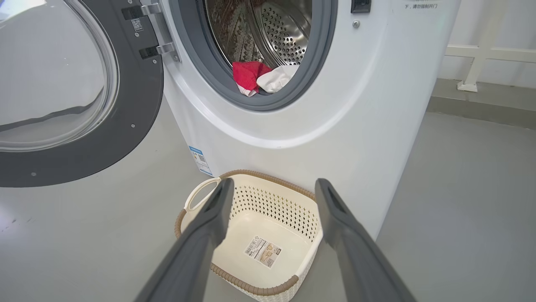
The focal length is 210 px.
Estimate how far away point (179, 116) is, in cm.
58.7
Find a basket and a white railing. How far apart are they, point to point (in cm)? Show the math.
Basket: at (263, 257), depth ≈ 47.0 cm
White railing: at (480, 51), depth ≈ 74.4 cm
Gap in the image plane ≈ 103.8 cm
Depth gap = 74.4 − 47.0 = 27.4 cm
Total distance = √(gap in the image plane² + depth gap²) = √(103.8² + 27.4²) = 107.4 cm
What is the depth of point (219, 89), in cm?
45.5
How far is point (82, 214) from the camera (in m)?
0.674
